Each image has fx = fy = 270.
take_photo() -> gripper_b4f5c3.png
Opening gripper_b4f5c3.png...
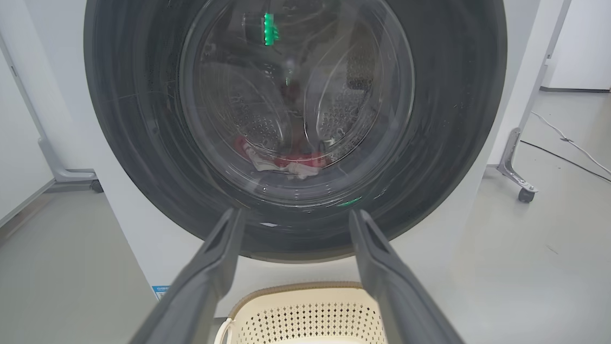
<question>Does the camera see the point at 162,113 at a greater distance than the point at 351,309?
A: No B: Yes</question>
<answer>A</answer>
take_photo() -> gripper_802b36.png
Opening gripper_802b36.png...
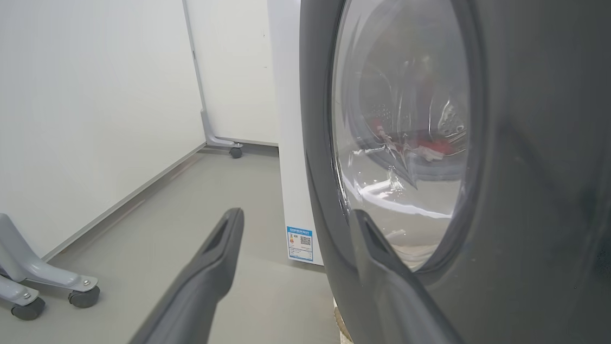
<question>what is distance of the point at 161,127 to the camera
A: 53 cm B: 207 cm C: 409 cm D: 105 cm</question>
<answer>D</answer>
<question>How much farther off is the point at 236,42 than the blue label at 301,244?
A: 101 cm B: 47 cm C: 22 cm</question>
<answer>B</answer>
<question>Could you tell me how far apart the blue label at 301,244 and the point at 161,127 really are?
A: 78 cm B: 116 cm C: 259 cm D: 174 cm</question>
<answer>A</answer>
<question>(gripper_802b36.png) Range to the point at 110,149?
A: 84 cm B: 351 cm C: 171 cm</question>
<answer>A</answer>
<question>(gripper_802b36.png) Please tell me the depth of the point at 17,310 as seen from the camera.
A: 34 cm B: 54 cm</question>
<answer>B</answer>
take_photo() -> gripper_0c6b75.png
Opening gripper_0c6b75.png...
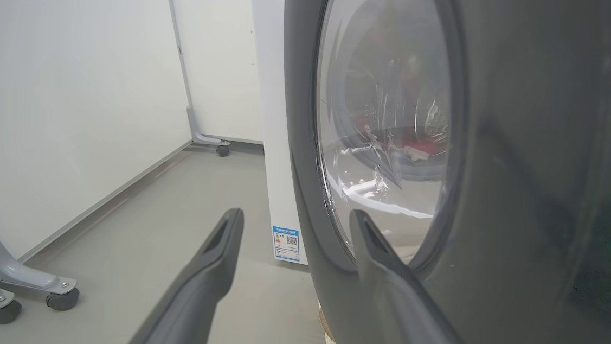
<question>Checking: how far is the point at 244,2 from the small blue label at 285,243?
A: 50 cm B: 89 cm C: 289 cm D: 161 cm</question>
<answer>B</answer>
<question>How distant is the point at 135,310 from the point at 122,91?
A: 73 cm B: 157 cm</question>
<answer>A</answer>
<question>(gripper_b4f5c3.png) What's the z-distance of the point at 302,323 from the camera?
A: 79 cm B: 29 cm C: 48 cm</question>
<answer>C</answer>
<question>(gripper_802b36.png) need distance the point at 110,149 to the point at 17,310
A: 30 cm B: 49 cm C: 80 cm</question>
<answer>B</answer>
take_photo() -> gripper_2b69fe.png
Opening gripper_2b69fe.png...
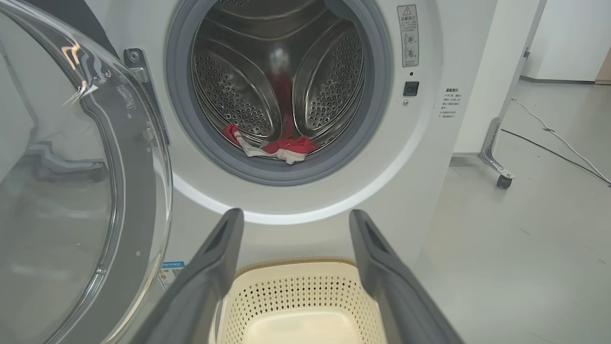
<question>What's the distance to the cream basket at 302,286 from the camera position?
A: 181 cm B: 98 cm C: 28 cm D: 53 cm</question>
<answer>D</answer>
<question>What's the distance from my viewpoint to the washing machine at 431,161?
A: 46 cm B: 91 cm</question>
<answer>A</answer>
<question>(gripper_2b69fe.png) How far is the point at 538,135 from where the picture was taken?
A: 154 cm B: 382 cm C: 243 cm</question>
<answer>A</answer>
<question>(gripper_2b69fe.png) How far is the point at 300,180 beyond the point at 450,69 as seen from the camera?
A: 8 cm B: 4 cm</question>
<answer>A</answer>
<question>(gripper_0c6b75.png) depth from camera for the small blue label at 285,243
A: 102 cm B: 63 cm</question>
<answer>B</answer>
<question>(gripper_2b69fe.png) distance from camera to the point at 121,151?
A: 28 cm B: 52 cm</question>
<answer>A</answer>
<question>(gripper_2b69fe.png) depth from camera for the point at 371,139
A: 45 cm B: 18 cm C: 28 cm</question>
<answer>A</answer>
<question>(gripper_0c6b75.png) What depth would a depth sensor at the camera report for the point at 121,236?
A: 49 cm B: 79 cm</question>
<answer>B</answer>
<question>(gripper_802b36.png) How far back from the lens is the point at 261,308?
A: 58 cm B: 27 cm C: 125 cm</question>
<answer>A</answer>
